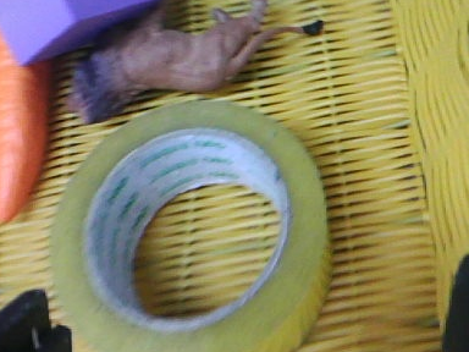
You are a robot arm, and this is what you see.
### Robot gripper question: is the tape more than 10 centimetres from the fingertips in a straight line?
Yes

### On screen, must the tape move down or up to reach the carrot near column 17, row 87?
up

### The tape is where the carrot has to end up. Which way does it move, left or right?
right

